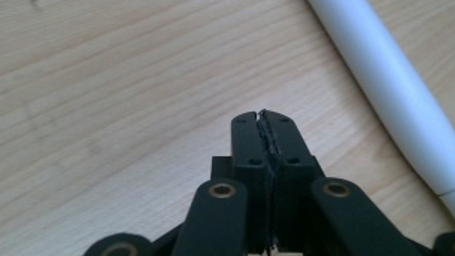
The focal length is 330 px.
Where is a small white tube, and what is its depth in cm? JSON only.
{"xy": [403, 101], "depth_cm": 14.9}
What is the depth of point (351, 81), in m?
0.174
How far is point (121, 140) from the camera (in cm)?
15.0
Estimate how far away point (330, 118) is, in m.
0.163
